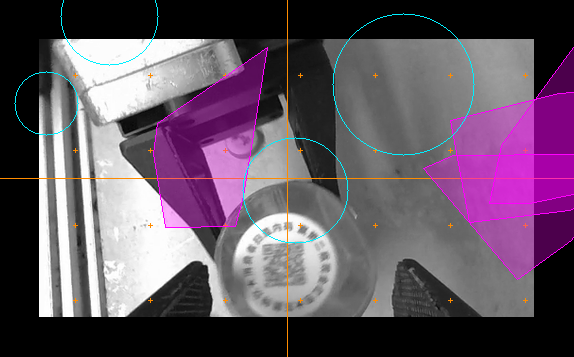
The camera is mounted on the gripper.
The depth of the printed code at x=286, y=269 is ten centimetres.
